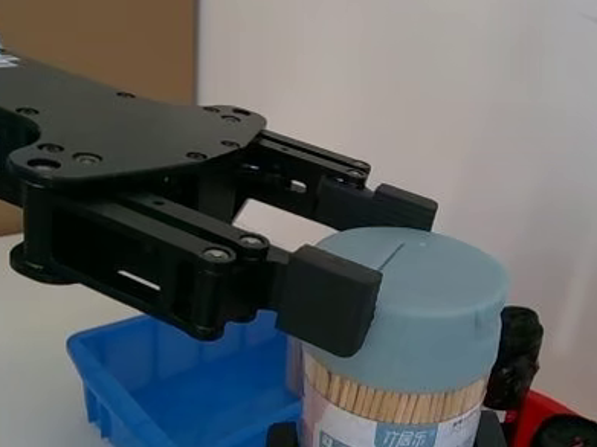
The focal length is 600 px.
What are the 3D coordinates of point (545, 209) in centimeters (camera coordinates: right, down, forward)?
(22.5, -1.3, 52.7)

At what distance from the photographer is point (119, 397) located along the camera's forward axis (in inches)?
16.56

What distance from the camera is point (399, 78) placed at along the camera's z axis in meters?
0.629

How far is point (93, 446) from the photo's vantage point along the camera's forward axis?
0.470 metres

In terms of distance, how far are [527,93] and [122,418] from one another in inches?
16.56

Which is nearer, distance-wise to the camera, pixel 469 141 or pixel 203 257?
pixel 203 257

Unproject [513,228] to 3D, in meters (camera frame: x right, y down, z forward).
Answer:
(0.206, 0.004, 0.557)

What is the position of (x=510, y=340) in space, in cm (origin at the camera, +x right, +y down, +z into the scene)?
(13.9, 7.7, 37.9)

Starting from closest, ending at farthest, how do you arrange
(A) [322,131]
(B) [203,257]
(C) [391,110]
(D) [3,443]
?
(B) [203,257]
(D) [3,443]
(C) [391,110]
(A) [322,131]

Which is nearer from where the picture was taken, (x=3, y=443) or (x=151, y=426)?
(x=151, y=426)

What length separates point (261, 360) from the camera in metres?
0.587

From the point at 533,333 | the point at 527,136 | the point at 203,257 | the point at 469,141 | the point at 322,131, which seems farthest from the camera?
the point at 322,131

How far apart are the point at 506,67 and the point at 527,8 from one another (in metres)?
0.053

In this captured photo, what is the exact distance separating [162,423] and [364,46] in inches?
16.92

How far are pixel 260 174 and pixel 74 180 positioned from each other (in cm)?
7.2

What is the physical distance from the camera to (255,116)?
19.6 centimetres

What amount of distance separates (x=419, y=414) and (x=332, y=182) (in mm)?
81

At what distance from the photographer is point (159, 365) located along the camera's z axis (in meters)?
0.537

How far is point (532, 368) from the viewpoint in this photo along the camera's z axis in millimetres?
381

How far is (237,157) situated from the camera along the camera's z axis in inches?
6.69

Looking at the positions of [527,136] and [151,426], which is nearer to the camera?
[151,426]

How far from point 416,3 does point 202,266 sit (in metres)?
0.547

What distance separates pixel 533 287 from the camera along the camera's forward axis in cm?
55.0
